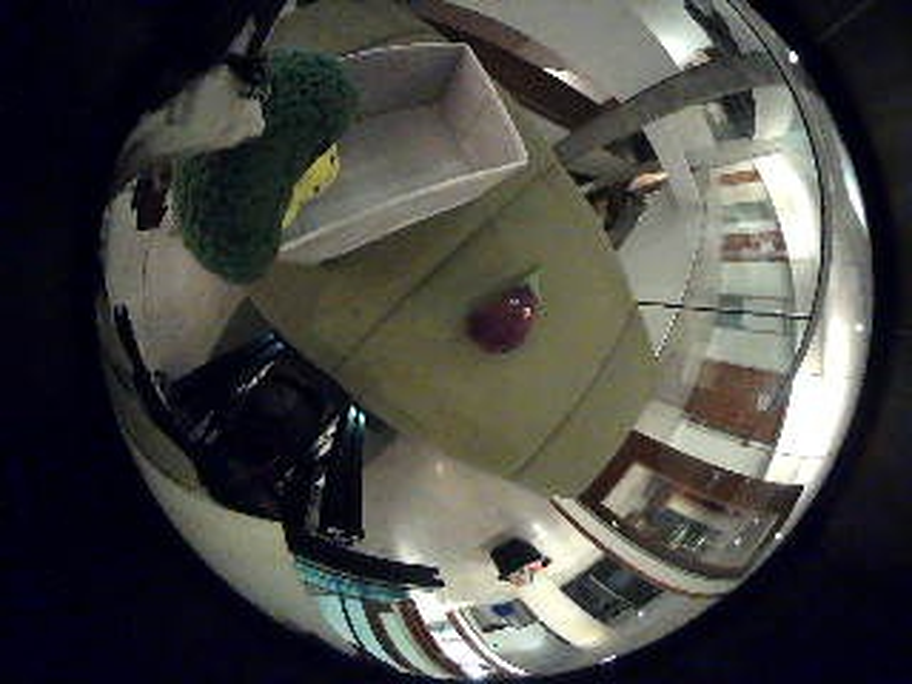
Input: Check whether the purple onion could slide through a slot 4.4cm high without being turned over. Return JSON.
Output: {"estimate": false}
